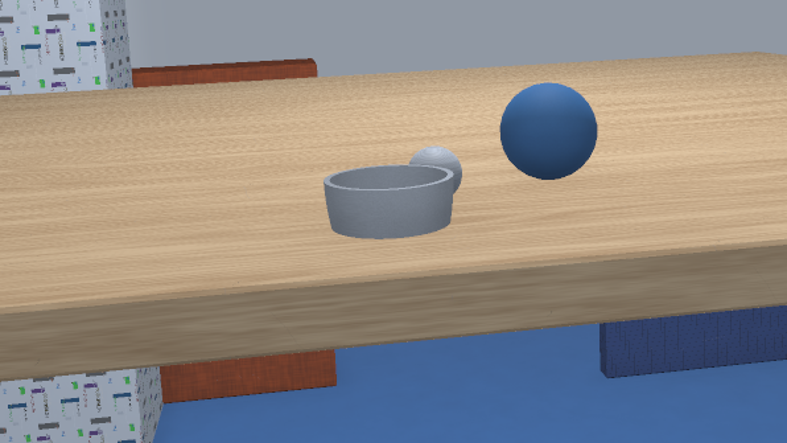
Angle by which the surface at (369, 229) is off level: 81°
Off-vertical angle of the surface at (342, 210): 6°
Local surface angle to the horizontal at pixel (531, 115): 63°
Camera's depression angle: 14°
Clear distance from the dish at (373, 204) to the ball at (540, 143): 2.7 inches
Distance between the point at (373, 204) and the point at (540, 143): 5.2 inches
